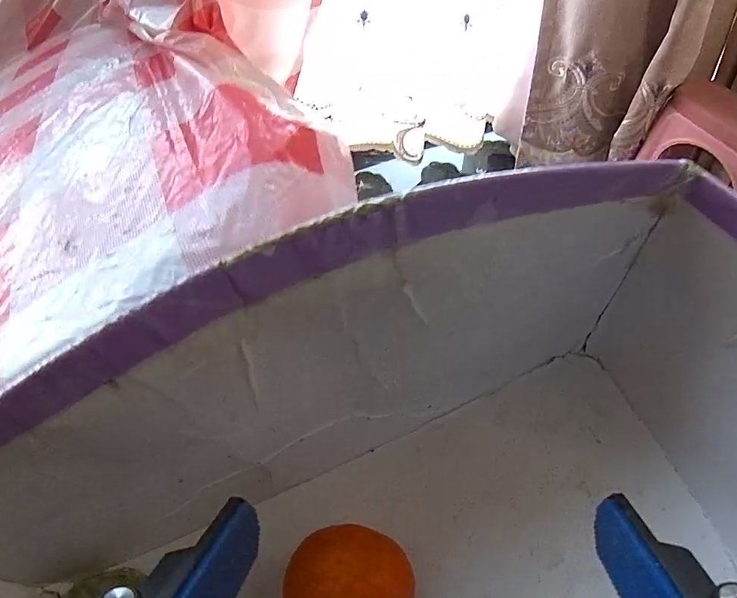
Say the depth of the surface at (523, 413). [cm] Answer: 19.4 cm
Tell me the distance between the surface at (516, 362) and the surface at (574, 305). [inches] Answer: 1.4 in
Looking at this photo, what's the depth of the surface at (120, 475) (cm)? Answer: 12.1 cm
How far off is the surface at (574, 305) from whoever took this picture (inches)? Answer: 6.8 in
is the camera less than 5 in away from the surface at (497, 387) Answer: no
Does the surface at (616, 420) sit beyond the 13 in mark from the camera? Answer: no
